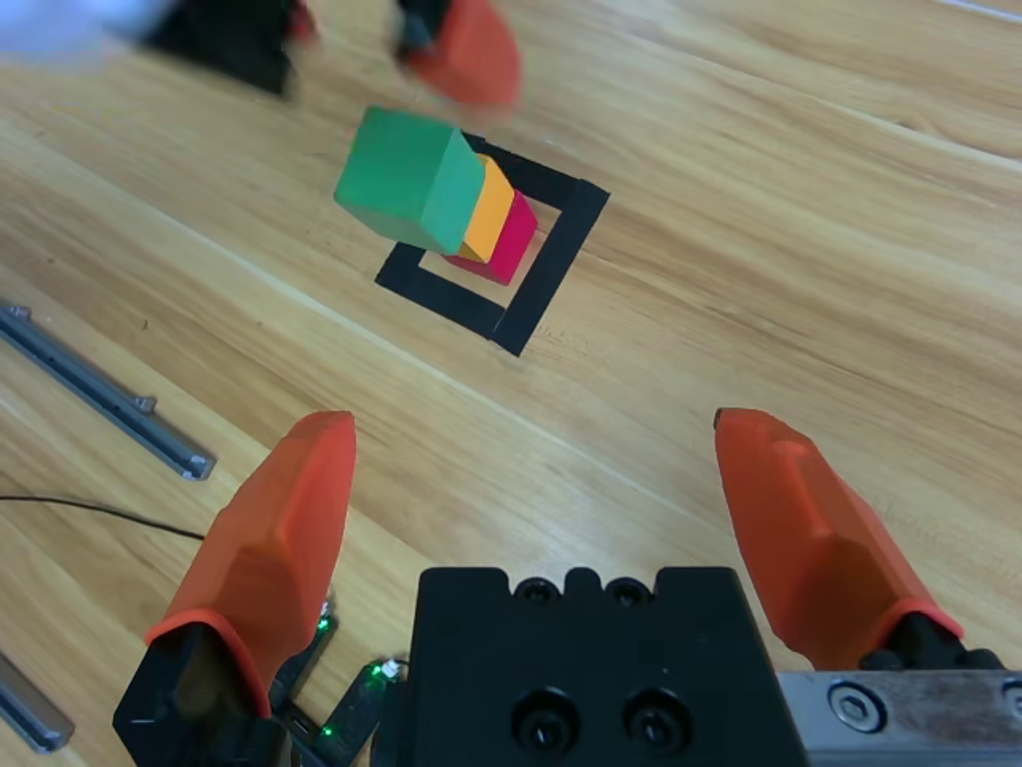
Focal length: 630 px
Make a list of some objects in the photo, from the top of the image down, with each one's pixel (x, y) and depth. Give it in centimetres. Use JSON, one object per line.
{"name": "green cube", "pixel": [415, 179], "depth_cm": 23.8}
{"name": "black square frame", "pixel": [580, 203], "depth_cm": 34.5}
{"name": "orange cube", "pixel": [492, 210], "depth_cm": 28.9}
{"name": "pink cube", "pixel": [521, 224], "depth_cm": 32.6}
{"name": "gray metal rail", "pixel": [136, 416], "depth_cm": 38.7}
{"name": "gray metal rail", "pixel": [866, 718], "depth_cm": 7.1}

